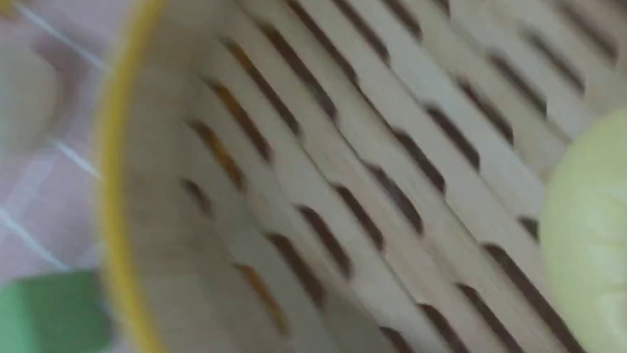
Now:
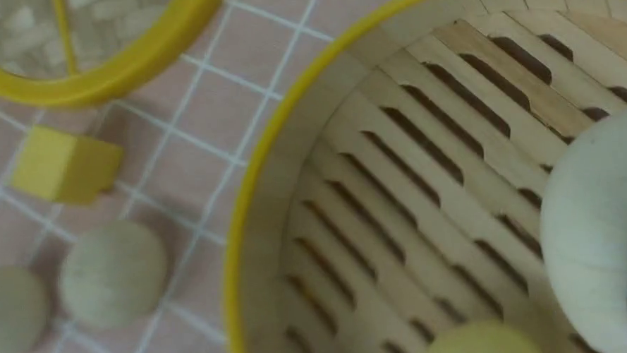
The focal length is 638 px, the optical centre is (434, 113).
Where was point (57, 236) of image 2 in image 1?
out of view
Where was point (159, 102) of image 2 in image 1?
out of view
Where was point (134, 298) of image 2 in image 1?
[14, 131]
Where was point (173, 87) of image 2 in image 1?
out of view
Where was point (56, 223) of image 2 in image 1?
out of view
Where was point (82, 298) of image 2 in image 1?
out of view
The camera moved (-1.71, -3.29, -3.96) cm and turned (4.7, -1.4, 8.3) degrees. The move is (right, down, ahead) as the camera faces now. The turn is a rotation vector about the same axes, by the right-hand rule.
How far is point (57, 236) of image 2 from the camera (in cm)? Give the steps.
In image 1: out of view, so can't triangulate
Depth ≈ 34.8 cm
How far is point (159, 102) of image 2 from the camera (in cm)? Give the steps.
In image 1: out of view, so can't triangulate
Depth ≈ 33.4 cm
